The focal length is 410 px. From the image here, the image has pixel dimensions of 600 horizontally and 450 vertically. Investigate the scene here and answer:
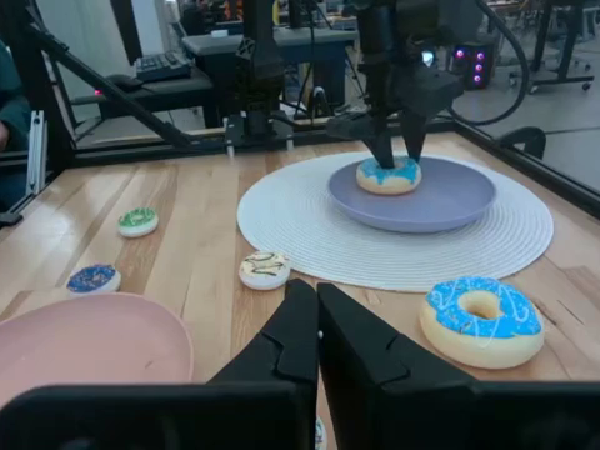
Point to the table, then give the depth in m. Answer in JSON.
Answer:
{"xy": [44, 244], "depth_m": 0.481}

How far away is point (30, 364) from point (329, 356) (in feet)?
1.031

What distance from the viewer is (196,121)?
3.644 feet

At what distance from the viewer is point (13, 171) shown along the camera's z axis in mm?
681

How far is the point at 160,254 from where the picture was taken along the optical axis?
448 mm

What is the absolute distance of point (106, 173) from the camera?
0.693 metres

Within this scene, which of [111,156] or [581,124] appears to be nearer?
[111,156]

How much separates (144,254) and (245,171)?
0.846ft

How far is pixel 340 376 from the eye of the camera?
7.9cm

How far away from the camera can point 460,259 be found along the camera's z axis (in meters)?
0.409

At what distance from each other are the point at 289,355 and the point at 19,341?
34.1 centimetres

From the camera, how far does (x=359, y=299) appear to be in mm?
366

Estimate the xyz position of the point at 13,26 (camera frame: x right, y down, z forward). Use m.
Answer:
(-0.437, -0.302, 0.590)

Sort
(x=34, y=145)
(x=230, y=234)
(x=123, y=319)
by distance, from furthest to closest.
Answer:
(x=34, y=145) → (x=230, y=234) → (x=123, y=319)

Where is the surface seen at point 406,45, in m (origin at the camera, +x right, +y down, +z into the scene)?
(0.118, -0.200, 0.459)

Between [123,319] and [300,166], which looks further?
[300,166]

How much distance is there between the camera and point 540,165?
0.566m
